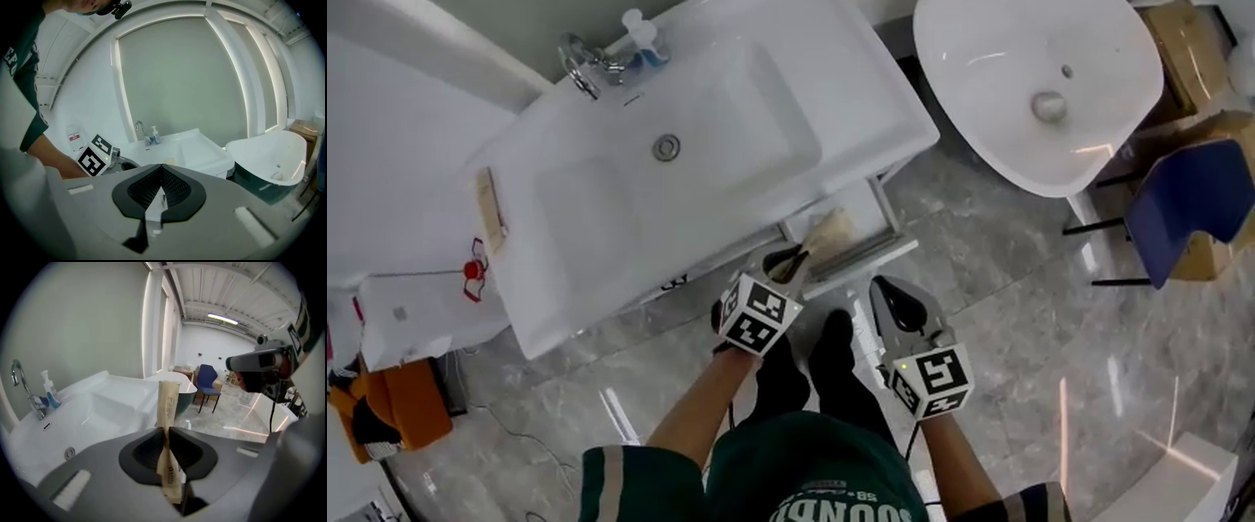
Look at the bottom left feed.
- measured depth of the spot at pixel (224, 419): 1.168 m.
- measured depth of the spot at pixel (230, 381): 2.790 m.
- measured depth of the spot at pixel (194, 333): 3.076 m.
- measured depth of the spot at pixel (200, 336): 3.048 m.
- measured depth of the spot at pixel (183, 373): 1.734 m.
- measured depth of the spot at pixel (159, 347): 1.756 m.
